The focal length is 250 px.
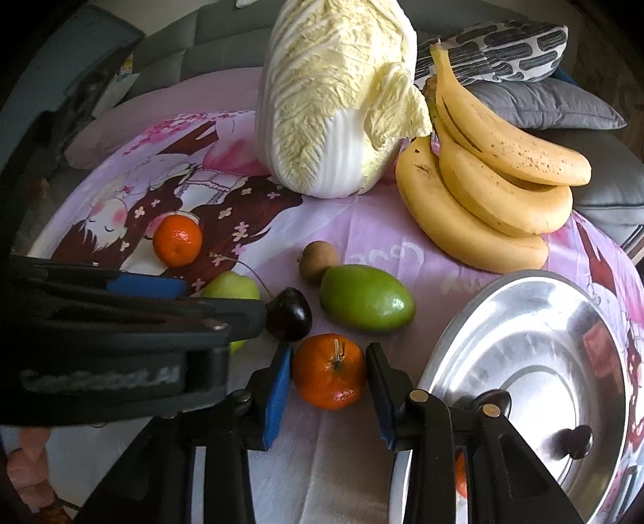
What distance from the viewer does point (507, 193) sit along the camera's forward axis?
130mm

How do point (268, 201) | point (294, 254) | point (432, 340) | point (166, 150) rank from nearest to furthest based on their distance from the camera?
1. point (432, 340)
2. point (294, 254)
3. point (268, 201)
4. point (166, 150)

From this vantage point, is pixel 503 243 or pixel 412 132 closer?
pixel 412 132

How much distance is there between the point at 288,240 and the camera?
0.180 meters

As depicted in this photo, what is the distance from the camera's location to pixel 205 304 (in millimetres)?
83

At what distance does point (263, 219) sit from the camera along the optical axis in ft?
0.632

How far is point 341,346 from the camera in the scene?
0.371 feet

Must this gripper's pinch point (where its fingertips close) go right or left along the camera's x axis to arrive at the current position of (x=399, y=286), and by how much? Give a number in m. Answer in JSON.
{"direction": "right", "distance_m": 0.040}

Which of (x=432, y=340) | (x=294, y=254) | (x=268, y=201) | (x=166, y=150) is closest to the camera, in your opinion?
(x=432, y=340)

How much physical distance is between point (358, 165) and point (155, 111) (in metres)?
0.844

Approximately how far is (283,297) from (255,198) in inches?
4.51

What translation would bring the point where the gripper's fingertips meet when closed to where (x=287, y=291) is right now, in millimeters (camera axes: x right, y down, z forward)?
(-23, -32, 11)

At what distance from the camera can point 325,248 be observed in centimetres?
15.3

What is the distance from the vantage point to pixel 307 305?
0.140 m

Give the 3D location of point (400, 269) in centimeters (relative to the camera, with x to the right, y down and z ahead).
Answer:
(5.1, -1.0, 16.5)

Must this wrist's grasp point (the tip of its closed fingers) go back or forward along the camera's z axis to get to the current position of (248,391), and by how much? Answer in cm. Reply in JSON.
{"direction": "back", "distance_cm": 4.9}

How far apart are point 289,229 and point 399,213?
0.090 m

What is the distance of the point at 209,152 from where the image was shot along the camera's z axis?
0.253 m

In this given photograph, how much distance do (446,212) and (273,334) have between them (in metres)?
0.140

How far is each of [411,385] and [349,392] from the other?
3.1cm

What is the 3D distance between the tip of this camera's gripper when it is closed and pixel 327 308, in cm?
2.4

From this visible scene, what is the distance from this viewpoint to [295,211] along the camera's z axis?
0.647ft

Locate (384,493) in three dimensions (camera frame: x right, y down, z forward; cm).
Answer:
(3.1, 11.2, 9.4)

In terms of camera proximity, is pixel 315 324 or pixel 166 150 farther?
pixel 166 150

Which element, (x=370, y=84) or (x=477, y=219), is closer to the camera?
(x=370, y=84)

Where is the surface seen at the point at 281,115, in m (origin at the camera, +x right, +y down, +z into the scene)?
(-0.029, -0.109, 0.131)

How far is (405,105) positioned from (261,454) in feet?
0.655
